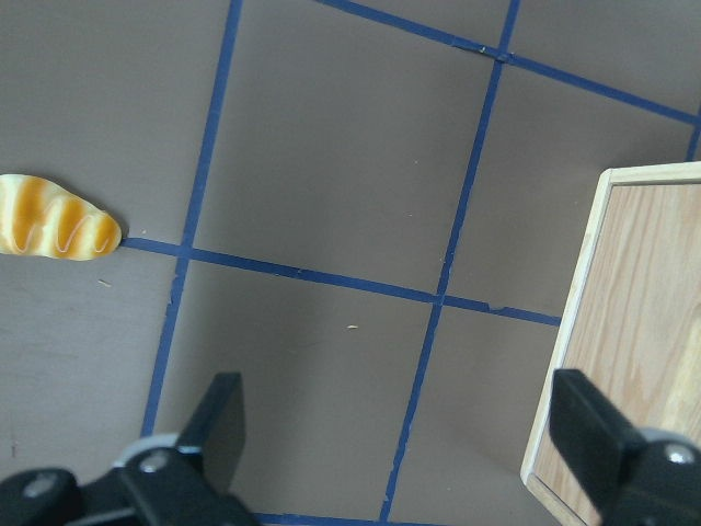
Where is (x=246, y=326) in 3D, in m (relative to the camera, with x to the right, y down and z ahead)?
(-0.101, 0.058, 0.460)

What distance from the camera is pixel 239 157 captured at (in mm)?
439

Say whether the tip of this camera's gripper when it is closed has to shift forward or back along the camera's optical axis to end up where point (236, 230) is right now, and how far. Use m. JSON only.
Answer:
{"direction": "forward", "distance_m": 0.287}

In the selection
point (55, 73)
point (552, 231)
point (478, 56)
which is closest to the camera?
point (55, 73)

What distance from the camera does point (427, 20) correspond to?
1.504 ft

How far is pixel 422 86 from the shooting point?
1.526ft

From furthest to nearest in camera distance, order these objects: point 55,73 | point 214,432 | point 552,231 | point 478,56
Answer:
point 552,231 > point 478,56 > point 55,73 > point 214,432

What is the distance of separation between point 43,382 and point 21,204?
0.154 m

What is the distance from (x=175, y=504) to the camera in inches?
3.29

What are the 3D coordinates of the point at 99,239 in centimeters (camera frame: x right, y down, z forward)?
(-20.3, -1.7, 40.0)

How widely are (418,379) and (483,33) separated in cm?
33.3

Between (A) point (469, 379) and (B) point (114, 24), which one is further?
(A) point (469, 379)

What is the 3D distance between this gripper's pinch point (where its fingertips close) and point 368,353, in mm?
333

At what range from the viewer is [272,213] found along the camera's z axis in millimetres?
451

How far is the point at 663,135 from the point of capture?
52.6 centimetres

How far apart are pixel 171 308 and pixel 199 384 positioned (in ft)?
0.240

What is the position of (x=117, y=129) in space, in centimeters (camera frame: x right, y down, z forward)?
(-19.6, -10.7, 41.5)

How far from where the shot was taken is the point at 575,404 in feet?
0.419

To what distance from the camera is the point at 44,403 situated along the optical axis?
43.1 cm

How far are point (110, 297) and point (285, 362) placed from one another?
0.160 meters

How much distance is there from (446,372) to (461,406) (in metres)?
0.041

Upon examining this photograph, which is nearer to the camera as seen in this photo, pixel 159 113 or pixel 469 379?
pixel 159 113

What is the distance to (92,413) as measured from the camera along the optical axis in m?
0.441

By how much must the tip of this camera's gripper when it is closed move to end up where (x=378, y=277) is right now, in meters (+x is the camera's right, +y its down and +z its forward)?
(0.006, -0.023, 0.321)

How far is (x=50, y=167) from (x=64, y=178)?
1.3cm

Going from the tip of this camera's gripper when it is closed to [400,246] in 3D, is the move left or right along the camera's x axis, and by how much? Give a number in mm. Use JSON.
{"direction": "right", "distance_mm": 27}
